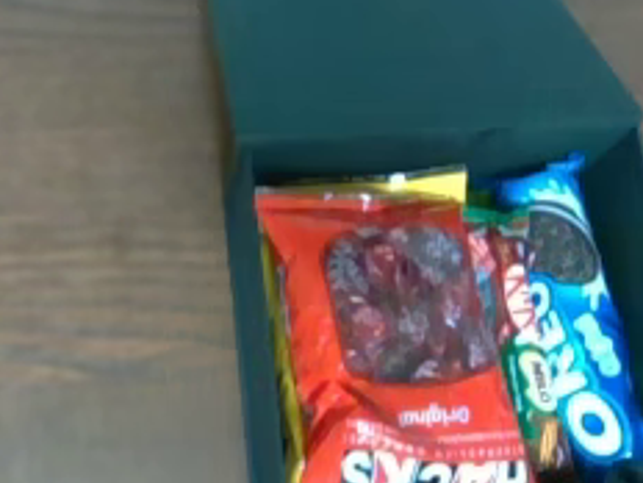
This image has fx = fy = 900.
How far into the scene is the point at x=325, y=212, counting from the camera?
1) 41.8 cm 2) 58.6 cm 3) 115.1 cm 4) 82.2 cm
1

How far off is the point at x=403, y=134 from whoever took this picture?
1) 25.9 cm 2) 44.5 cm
2

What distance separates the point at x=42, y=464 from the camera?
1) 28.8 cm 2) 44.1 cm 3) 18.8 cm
2

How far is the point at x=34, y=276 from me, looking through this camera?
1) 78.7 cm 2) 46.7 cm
2

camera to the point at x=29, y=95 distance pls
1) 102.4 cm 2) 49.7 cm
2

